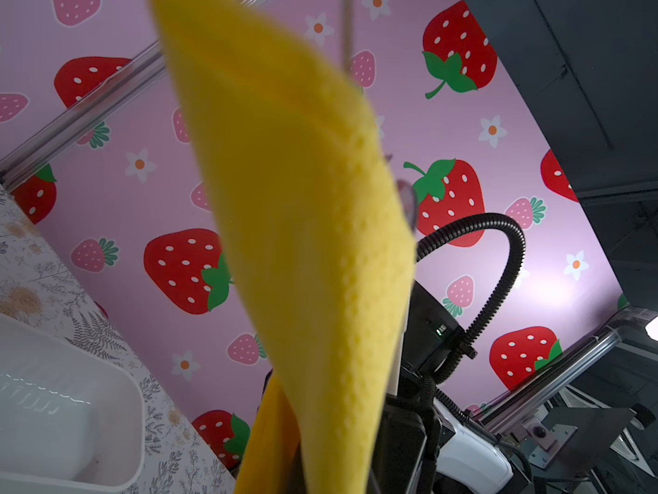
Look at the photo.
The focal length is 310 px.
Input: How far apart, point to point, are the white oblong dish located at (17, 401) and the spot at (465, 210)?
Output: 76.7 centimeters
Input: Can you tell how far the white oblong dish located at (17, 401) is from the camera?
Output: 37.0 centimeters
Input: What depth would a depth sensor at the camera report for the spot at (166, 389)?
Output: 66.5 centimeters
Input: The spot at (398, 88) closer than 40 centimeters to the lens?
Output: no
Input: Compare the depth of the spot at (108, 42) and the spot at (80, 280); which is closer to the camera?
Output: the spot at (108, 42)
